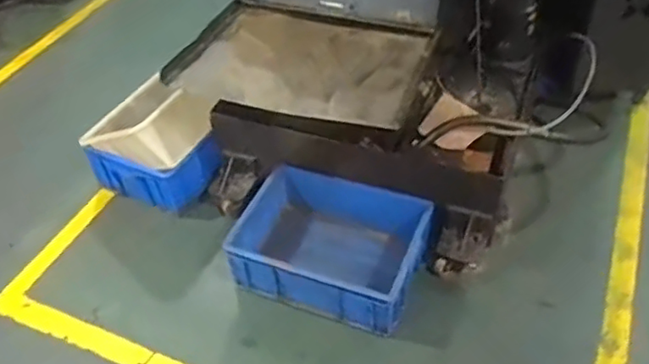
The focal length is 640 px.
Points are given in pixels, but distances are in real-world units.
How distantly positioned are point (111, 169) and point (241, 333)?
667 mm

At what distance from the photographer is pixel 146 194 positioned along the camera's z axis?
6.313 feet

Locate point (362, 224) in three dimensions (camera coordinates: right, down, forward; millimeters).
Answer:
(109, 123, 1838)

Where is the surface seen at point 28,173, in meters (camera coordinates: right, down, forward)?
(-1.011, -0.027, 2.177)

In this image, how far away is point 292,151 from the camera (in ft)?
5.919

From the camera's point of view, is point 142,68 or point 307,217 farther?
point 142,68

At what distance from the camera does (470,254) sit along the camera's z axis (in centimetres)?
171.5

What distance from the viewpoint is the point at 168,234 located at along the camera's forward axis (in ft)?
6.266

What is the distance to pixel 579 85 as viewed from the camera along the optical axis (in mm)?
1853

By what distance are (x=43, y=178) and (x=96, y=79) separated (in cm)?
39.2

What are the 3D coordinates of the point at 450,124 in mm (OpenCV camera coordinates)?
(339, -156, 1718)

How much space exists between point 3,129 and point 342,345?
4.508ft

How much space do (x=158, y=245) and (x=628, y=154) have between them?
1.384 metres

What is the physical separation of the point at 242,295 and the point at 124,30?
0.946 metres

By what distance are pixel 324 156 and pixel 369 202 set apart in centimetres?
18.5

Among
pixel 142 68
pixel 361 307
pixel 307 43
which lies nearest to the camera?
pixel 361 307

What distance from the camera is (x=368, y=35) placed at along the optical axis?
179.0 cm

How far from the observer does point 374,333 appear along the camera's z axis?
163.2 cm

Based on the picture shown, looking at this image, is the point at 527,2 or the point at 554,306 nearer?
the point at 554,306

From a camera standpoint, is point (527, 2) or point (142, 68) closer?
point (527, 2)

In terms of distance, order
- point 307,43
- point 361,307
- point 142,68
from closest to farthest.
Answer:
point 361,307 → point 307,43 → point 142,68

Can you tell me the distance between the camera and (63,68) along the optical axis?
2099 mm

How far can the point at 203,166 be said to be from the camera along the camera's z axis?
2016 mm
